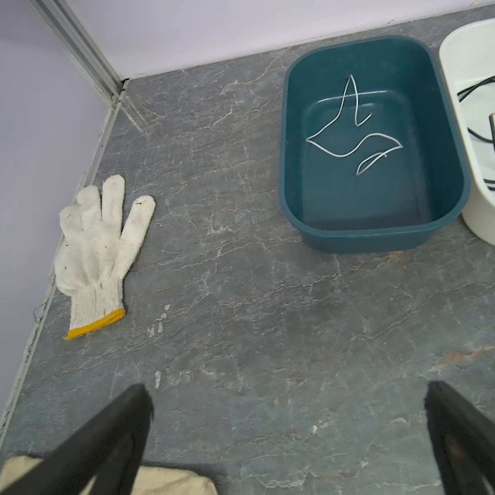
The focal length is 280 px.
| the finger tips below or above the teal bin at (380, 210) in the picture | below |
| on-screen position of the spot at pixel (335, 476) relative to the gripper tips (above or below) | below |
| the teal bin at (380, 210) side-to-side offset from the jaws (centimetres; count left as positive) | -11.1 |
